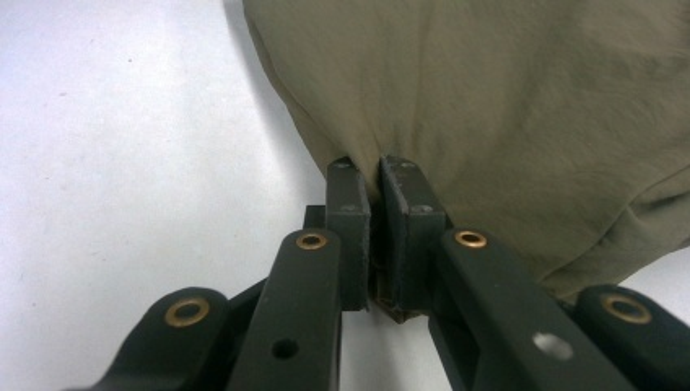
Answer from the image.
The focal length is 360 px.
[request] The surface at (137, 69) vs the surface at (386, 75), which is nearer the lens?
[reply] surface at (386, 75)
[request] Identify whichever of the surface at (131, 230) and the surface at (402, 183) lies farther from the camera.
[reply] surface at (131, 230)
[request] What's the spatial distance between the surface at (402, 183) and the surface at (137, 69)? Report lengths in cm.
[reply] 10.6
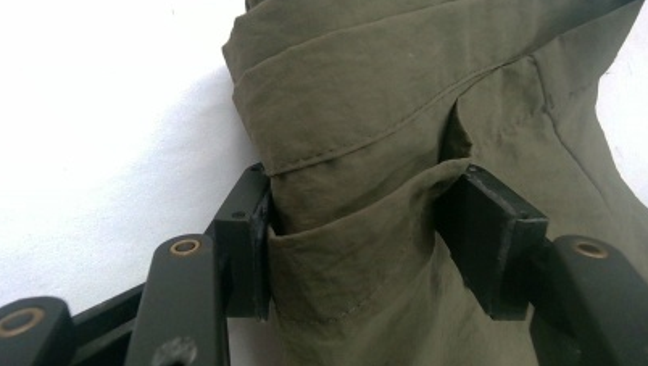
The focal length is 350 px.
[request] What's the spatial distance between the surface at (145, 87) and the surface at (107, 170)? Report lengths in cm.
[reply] 2.6
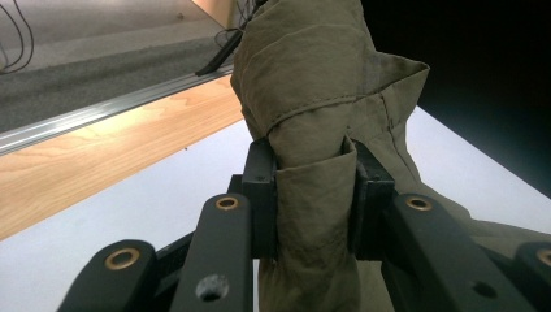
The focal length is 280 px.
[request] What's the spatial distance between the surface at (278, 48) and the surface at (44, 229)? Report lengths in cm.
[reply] 26.6
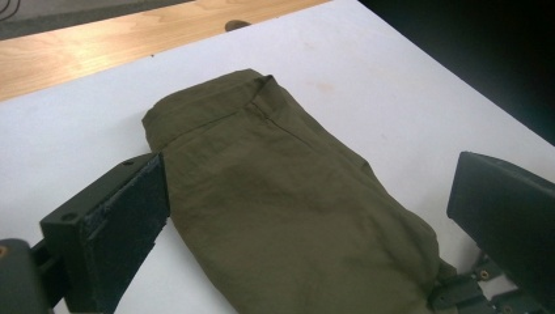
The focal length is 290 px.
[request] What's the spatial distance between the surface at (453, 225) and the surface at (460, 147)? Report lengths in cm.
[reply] 12.5
